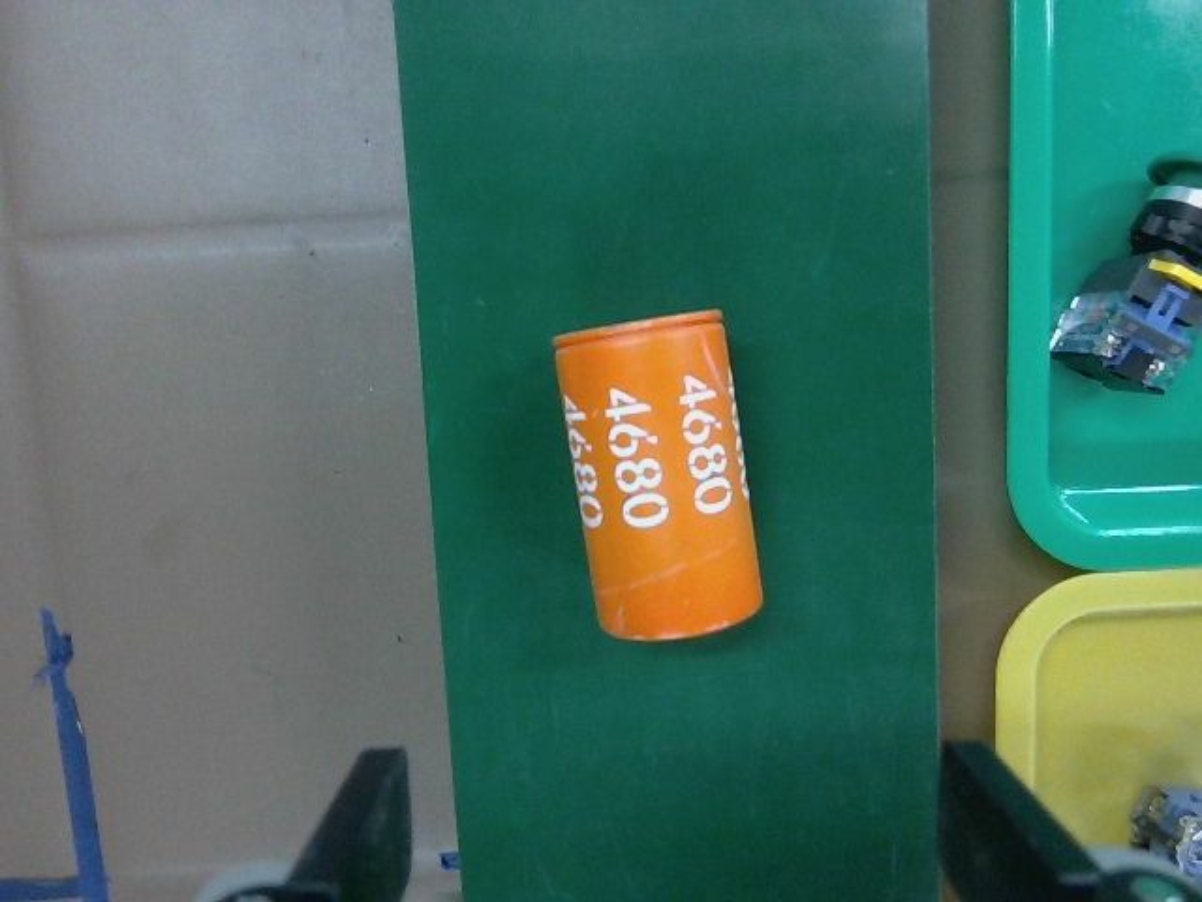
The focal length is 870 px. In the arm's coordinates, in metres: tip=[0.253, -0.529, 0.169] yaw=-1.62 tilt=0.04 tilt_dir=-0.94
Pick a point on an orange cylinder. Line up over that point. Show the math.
Orange cylinder: at (648, 384)
Where the gripper would land: (624, 573)
Error right in the picture: about 0.001 m
Error up in the picture: about 0.072 m
Picture right, in the arm's axes = (cos(yaw), sin(yaw)) = (cos(-1.62), sin(-1.62)) = (-0.049, -0.999)
Picture up, in the arm's axes = (-sin(yaw), cos(yaw)) = (0.999, -0.049)
Move = error right * picture right + error up * picture up = 0.001 * (-0.049, -0.999) + 0.072 * (0.999, -0.049) = (0.072, -0.005) m
Goal = tip + move = (0.253, -0.529) + (0.072, -0.005) = (0.325, -0.534) m
Distance to move = sqrt(0.072^2 + (-0.005)^2) = 0.072 m
Lined up already (within 0.02 m)? 0.072 >= 0.02, so no
